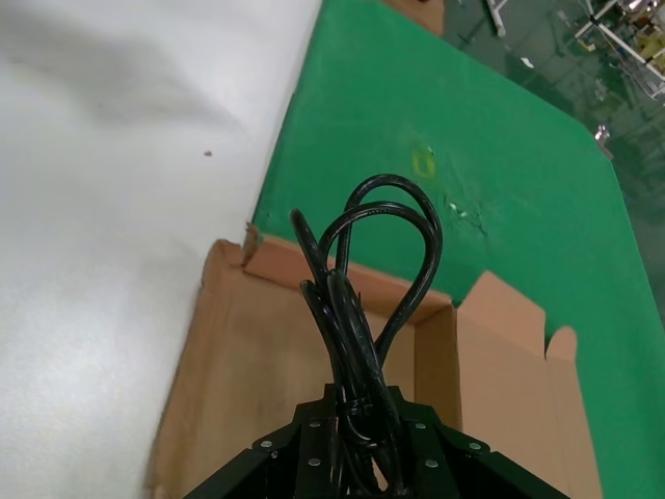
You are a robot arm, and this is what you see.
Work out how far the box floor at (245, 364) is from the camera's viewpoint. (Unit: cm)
Approximately 29.9 cm.

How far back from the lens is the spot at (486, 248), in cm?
Approximately 48.5 cm.

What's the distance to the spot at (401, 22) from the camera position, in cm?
Approximately 62.9 cm.

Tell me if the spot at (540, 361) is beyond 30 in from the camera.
No.

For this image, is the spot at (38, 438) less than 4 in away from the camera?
No.

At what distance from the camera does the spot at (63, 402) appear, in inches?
Approximately 9.8 in.

